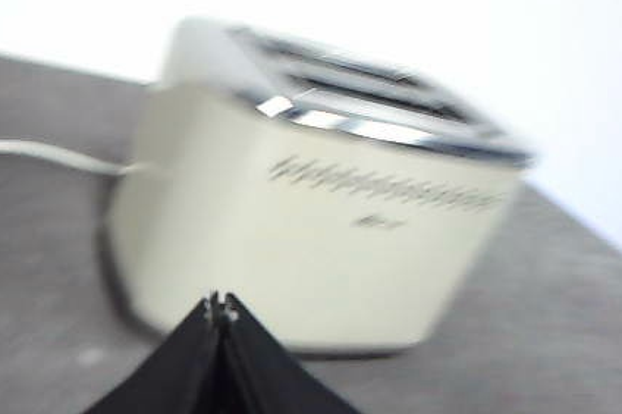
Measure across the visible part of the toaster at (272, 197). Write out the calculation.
True size ≈ 24.1 cm
Edges: (132, 156), (474, 256)
Size in pixels = √((474 − 132)² + (256 − 156)²) = 356 px
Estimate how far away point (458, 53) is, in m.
0.968
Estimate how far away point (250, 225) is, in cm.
37.6
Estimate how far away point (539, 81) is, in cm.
103.0
